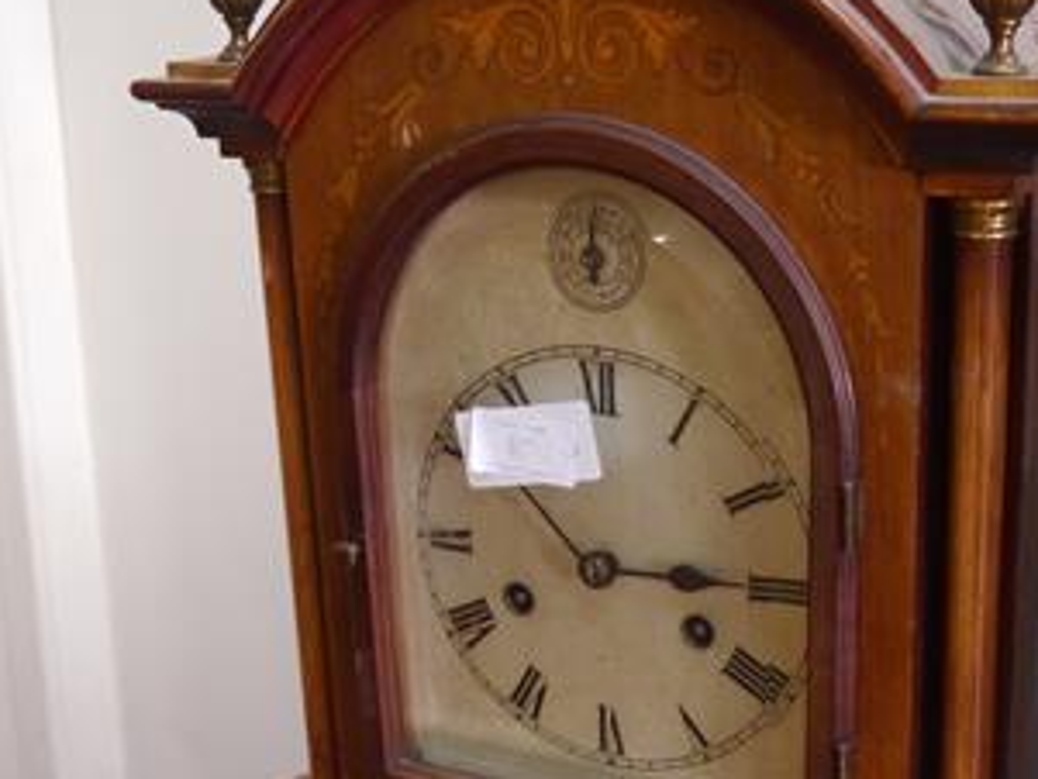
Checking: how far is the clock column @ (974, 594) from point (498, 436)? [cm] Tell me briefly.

Estimated: 15.9 cm.

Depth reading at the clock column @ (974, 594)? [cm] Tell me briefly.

Estimated at 79.7 cm.

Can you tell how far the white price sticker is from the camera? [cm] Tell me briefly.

84.2 cm.

